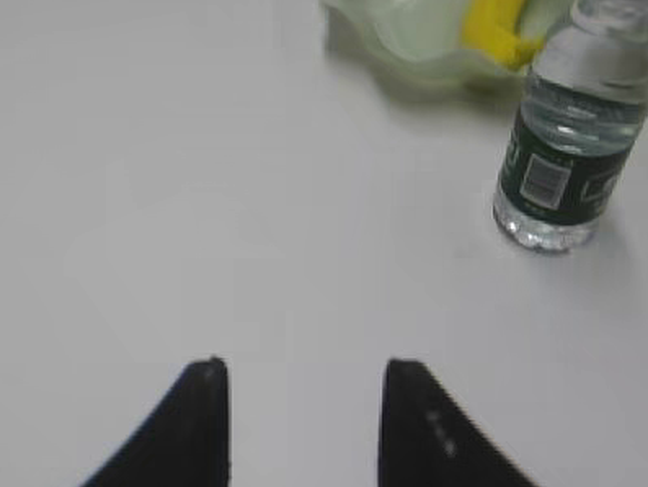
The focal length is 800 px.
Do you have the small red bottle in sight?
no
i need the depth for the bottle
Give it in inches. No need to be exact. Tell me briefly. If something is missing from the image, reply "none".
Estimated at 15 inches.
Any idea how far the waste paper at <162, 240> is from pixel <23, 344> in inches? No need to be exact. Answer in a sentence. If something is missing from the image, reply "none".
none
